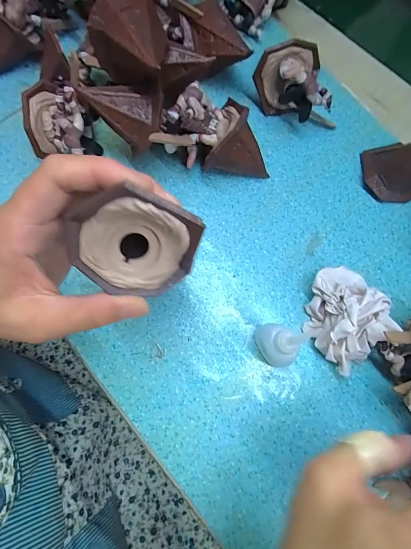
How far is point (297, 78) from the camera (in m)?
0.265
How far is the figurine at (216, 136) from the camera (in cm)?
27.8
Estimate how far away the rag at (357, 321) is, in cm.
24.6
